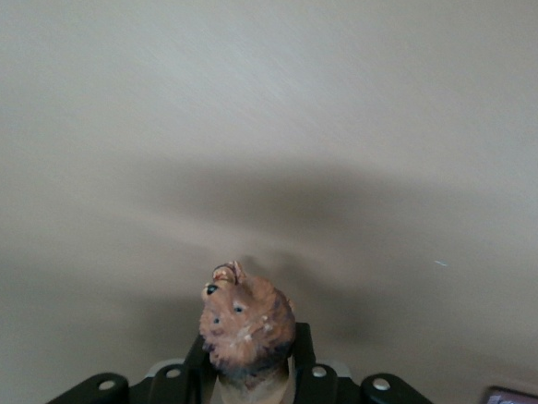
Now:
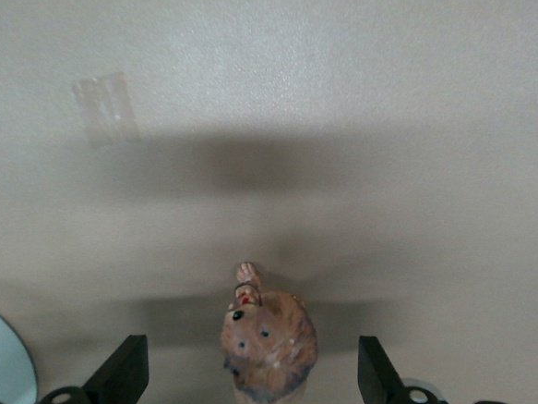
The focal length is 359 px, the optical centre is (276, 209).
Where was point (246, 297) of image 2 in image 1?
moved
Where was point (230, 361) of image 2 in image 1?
moved
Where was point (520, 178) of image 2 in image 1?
out of view
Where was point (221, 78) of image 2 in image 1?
out of view
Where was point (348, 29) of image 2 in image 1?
out of view
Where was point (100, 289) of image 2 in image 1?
out of view
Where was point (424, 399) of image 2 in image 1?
on the gripper
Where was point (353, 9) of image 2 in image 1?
out of view
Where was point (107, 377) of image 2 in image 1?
on the gripper
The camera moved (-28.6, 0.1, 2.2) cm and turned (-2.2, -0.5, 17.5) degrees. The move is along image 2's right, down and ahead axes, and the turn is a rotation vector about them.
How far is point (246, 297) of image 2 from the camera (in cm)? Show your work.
Same point in image 1: it moved, so can't triangulate
Depth ~ 13.4 cm
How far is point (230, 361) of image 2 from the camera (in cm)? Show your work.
Same point in image 1: it moved, so can't triangulate
Depth ~ 12.5 cm
